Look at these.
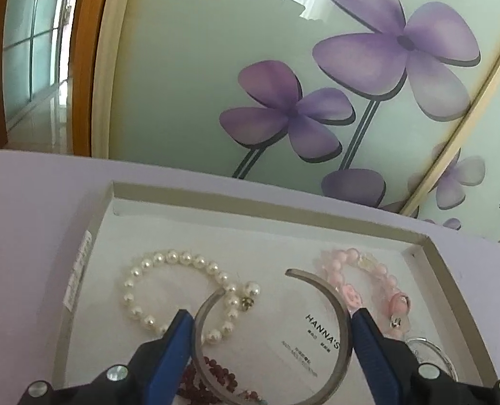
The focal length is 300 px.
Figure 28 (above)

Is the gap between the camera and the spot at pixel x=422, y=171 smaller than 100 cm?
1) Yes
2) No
1)
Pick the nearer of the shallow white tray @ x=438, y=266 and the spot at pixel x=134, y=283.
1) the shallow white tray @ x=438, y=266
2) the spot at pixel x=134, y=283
2)
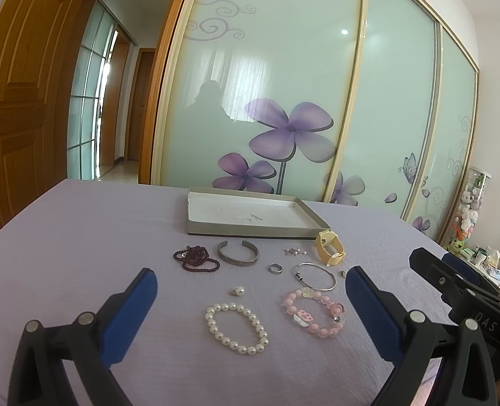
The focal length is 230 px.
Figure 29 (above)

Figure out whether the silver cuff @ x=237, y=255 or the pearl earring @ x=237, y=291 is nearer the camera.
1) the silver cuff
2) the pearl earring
2)
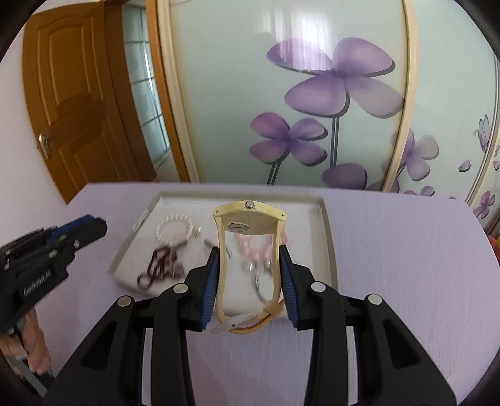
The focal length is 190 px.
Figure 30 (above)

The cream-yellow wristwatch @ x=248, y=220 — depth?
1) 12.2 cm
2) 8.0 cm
1)
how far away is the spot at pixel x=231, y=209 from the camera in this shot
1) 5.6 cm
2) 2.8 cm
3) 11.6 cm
3)
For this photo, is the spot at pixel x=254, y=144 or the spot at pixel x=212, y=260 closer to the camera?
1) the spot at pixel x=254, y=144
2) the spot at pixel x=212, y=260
2)
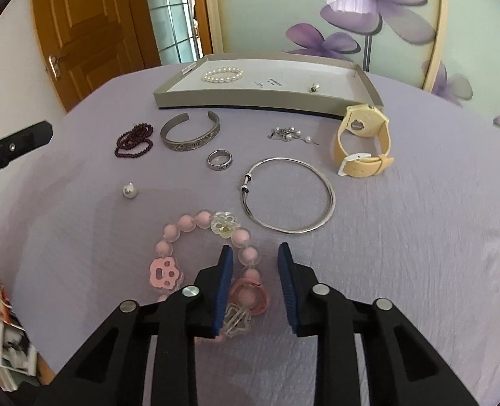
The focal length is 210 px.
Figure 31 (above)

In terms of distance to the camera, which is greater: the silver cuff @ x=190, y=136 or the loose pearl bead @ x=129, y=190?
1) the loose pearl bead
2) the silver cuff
2)
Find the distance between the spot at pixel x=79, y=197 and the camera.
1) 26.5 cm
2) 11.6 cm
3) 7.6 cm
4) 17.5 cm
4)
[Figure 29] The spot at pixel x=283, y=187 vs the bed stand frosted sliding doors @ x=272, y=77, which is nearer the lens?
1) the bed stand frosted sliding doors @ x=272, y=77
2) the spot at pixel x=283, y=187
1)
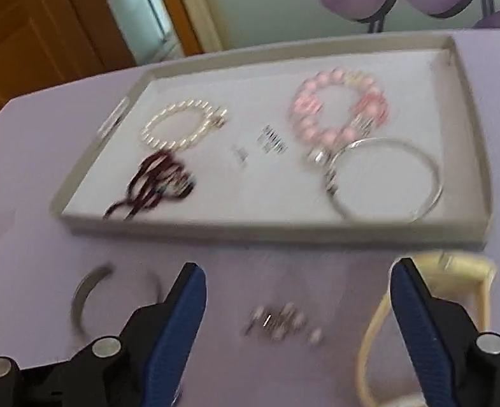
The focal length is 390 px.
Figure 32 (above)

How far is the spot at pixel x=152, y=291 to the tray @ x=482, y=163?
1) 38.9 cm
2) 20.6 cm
2)
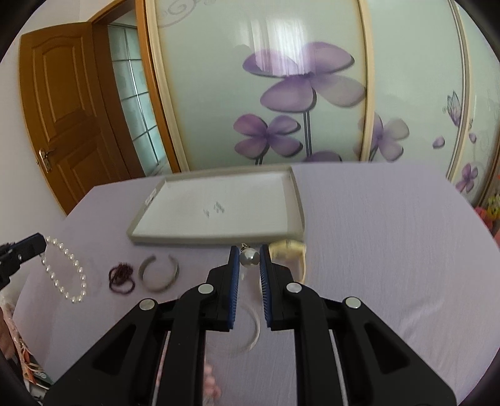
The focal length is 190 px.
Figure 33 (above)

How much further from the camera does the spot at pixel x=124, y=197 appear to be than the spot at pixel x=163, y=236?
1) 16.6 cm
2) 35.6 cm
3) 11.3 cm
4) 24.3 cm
1)
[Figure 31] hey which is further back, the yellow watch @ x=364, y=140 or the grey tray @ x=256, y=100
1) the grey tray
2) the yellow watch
1)
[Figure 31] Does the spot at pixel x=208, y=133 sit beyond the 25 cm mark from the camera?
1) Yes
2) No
2)
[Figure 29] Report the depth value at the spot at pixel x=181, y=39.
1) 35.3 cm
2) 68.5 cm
2)
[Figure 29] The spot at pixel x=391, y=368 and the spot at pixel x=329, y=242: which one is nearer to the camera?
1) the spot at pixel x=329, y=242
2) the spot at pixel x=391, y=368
2)
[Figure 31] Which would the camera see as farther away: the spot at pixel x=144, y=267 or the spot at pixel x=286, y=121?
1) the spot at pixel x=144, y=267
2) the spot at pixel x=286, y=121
2)
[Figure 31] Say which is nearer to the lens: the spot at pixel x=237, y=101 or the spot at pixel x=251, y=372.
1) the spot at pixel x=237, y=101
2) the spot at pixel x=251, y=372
2)
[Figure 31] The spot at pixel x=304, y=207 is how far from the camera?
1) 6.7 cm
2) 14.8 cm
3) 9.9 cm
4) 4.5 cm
2)
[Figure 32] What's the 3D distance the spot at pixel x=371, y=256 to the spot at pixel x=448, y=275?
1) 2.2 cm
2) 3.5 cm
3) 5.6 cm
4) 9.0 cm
3)
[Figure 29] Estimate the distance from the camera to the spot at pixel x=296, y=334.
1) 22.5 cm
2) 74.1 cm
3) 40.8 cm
1)
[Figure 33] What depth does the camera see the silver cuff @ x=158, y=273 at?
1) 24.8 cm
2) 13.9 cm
1)
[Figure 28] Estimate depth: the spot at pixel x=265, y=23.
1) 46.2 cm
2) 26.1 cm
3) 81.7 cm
1)
